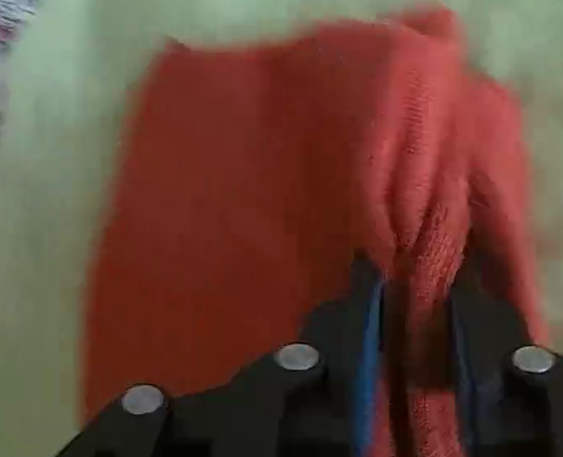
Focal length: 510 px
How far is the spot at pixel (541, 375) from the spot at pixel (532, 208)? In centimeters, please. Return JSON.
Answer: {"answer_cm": 7.2}
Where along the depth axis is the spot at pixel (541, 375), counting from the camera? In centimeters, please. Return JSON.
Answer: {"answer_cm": 7.1}
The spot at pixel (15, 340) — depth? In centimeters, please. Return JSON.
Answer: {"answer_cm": 45.7}
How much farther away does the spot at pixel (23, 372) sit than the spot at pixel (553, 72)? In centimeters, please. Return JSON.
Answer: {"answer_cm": 30.5}
